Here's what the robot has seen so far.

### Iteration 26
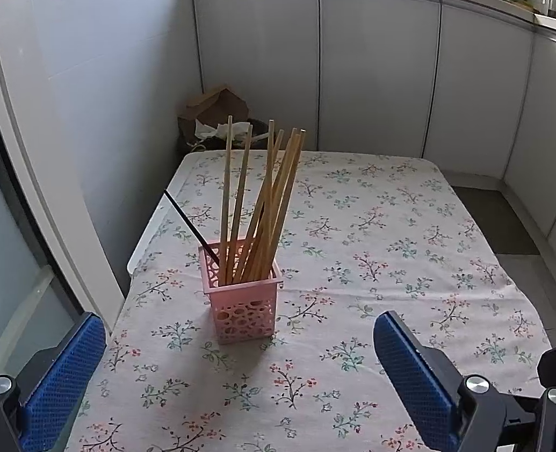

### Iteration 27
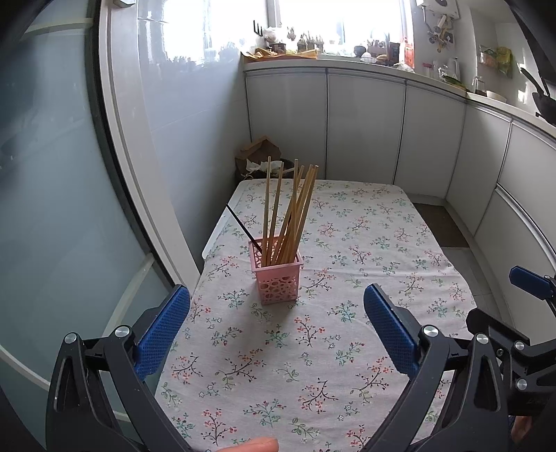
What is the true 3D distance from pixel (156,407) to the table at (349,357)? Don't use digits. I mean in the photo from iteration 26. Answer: Nine inches
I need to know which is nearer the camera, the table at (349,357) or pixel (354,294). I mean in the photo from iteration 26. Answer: The table at (349,357)
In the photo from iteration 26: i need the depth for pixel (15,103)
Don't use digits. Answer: Eight inches
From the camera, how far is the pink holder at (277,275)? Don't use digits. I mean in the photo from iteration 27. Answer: Thirteen inches
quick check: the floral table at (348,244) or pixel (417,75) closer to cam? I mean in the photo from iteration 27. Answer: The floral table at (348,244)
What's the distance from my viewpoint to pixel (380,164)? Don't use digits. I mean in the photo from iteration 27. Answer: Forty inches
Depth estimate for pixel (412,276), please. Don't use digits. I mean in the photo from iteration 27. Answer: Fifteen inches
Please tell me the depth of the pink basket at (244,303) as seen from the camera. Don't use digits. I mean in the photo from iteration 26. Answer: Thirteen inches
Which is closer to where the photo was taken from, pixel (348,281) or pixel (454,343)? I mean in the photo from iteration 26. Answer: Pixel (454,343)
